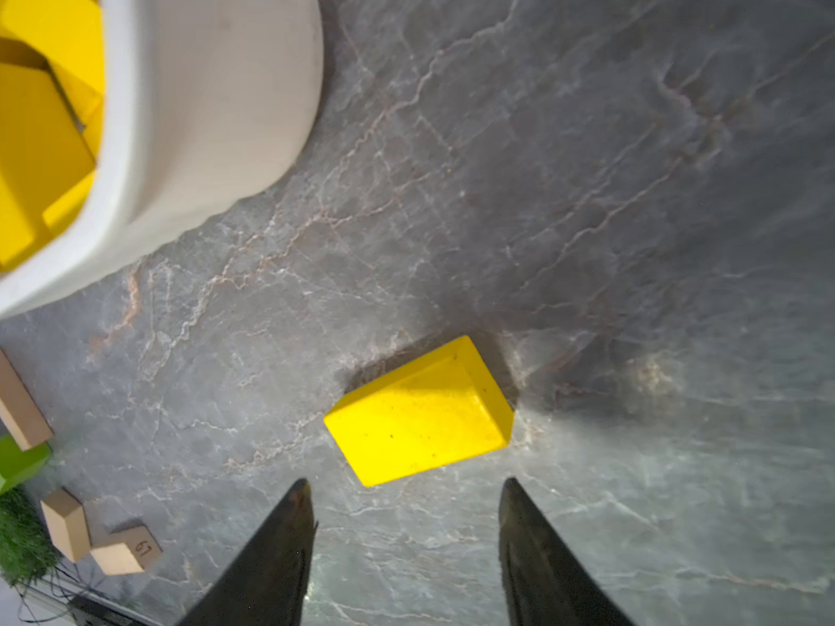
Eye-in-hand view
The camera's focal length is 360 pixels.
side-to-side offset of the cube at <5, 465> from fingertips
Measure in centimeters. Answer: Seen from the wrist camera, the cube at <5, 465> is offset from the fingertips by 30 cm to the left.
Is the gripper going to be short of the cube at <5, 465> even after moving 20 cm in the direction it points? Answer: no
Checking: how far is the white tub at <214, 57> from my camera right now? Measure in centimeters. Answer: The white tub sits 7 cm from the camera.
What lateral and vertical jog brings the TCP onto the line toward the white tub? Measure in centimeters. Answer: The planar move that aligns the end effector with the white tub is 4 cm to the left and 10 cm up.
How far must the end effector move forward until its tips are level with the small yellow block at <429, 417>? Measure in centimeters. Answer: Along the gripper's pointing direction, the small yellow block at <429, 417> lies ahead of the fingertips by 2 cm.
